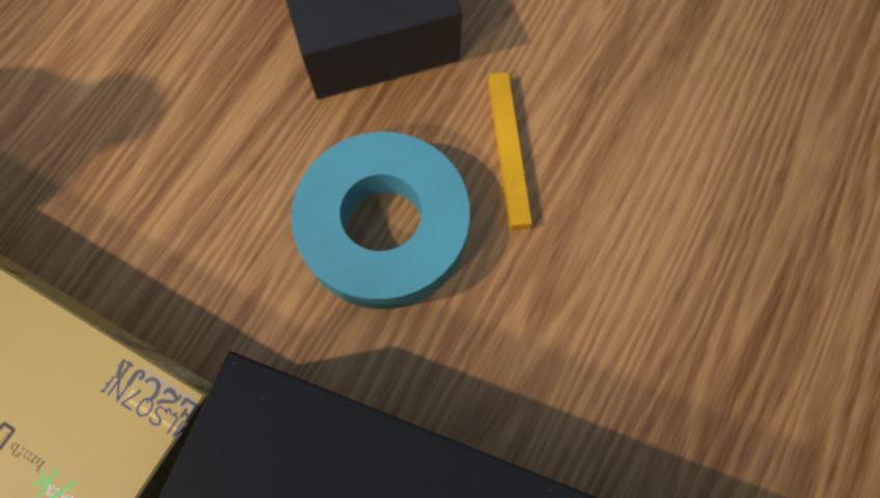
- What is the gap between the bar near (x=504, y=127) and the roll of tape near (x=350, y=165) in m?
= 0.017
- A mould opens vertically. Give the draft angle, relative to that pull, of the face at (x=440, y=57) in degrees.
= 0
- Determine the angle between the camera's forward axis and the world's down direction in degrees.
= 17
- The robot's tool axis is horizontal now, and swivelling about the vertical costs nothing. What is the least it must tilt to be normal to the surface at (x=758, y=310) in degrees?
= 90
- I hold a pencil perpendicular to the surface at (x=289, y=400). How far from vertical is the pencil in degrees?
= 0
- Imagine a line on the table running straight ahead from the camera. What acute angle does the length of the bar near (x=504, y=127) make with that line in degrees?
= 7
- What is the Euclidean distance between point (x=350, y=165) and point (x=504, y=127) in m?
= 0.069
